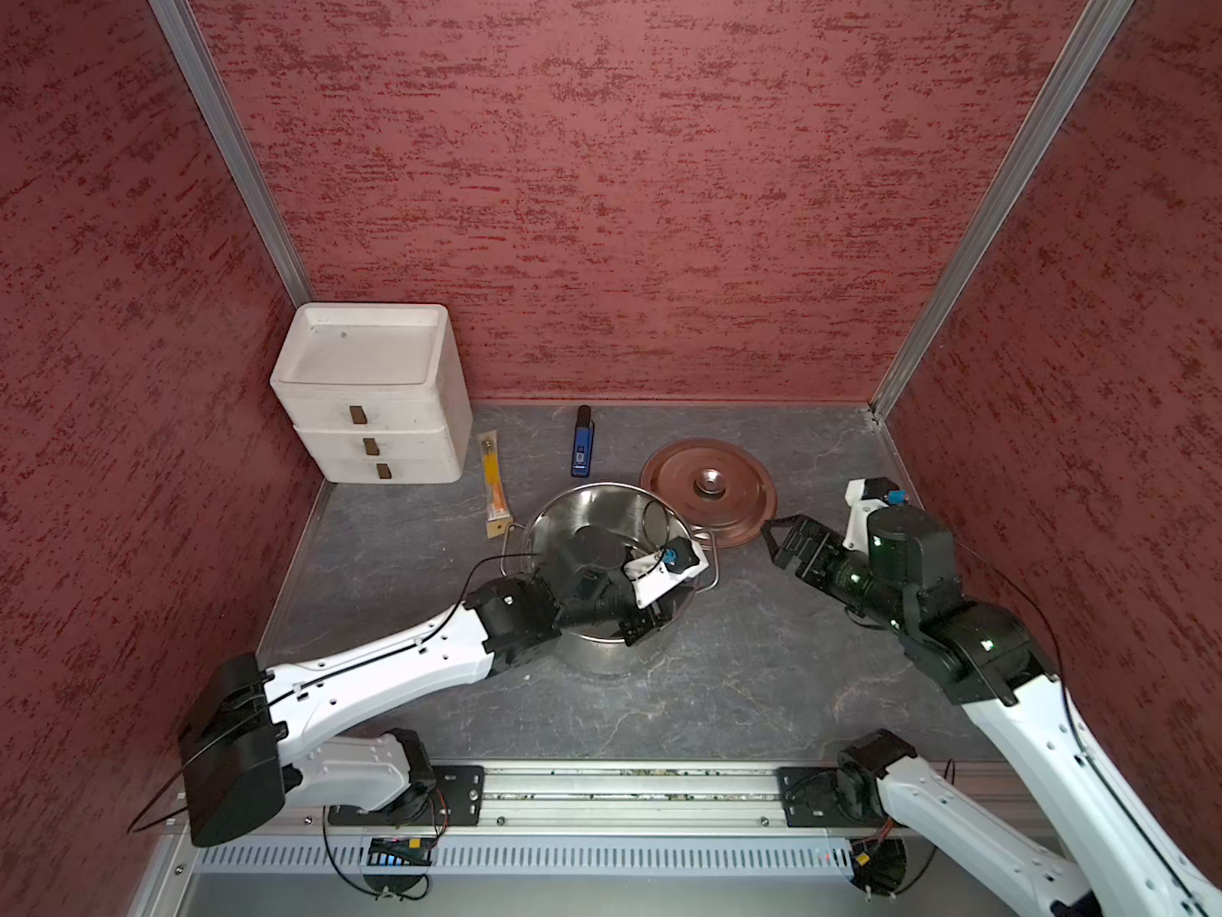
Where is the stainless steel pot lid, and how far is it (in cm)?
(723, 487), 106.8 cm
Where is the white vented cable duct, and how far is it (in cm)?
(321, 853), 71.0 cm
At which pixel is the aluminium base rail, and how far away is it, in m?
(522, 799), 0.765 m
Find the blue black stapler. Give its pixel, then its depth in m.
(585, 426), 1.133 m
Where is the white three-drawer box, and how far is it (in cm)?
(372, 392), 91.4 cm
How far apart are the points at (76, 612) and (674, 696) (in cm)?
75.3
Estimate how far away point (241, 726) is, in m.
0.40
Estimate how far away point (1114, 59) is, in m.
0.72
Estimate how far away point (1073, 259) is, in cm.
78.1
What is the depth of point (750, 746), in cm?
80.1
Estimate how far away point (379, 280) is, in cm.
103.3
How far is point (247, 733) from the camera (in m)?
0.40
